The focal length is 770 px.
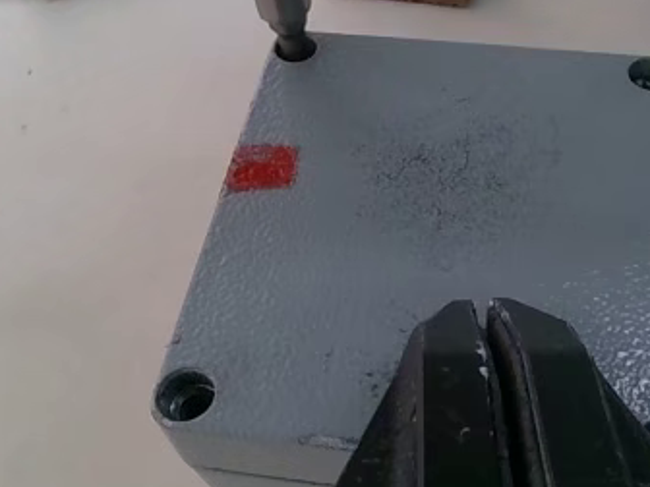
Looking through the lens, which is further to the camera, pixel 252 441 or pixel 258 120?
pixel 258 120

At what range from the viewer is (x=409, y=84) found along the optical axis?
0.403ft

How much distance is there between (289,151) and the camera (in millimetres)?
117

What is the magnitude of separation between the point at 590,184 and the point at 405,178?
0.089ft

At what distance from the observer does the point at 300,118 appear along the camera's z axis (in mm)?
121

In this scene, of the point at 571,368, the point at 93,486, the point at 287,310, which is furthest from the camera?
the point at 93,486

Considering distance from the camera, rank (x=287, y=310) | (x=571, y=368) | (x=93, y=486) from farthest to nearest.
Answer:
(x=93, y=486), (x=287, y=310), (x=571, y=368)

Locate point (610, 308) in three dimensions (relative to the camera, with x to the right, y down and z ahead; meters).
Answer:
(0.040, 0.009, 0.102)

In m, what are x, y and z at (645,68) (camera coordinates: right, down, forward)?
(0.053, -0.029, 0.121)

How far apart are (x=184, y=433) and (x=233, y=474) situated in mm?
14

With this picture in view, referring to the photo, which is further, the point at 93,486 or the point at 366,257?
the point at 93,486

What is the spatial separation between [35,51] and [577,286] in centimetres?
16.7

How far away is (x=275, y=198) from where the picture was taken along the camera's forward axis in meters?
0.113

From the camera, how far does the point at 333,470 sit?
9.7 centimetres

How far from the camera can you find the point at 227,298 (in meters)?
0.104

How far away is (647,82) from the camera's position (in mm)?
122

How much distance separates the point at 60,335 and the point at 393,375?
0.090 meters

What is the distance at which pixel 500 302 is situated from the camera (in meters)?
0.099

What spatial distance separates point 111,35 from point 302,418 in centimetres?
15.5

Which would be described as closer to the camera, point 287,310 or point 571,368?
point 571,368

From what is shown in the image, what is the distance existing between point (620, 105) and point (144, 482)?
0.341 feet

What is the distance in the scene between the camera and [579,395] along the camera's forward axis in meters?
0.067

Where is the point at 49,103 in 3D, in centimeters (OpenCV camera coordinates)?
(-6.9, -3.5, 20.1)
